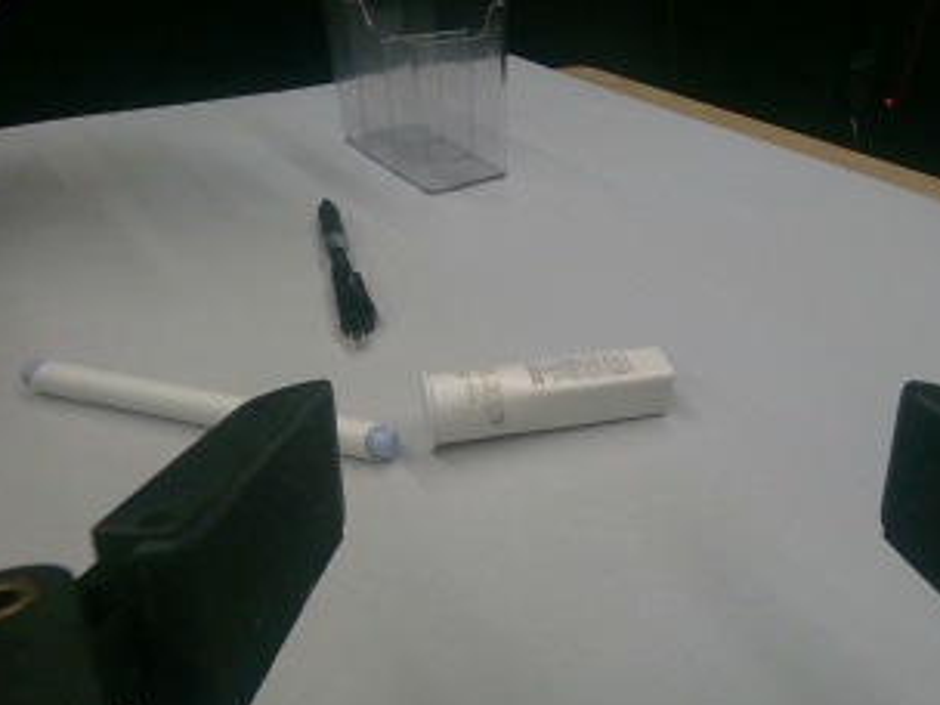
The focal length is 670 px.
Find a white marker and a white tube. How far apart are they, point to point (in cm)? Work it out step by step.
White marker: pixel (156, 397), depth ≈ 23.6 cm
White tube: pixel (579, 391), depth ≈ 23.1 cm
Gap in the image plane ≈ 14.9 cm
Depth gap = 23.6 − 23.1 = 0.5 cm
Total distance = √(gap in the image plane² + depth gap²) = √(14.9² + 0.5²) = 14.9 cm
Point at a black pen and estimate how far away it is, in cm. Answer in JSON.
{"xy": [357, 313], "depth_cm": 28.6}
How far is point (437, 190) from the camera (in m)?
0.413
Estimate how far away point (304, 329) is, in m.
0.290
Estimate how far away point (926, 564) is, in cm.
8.9
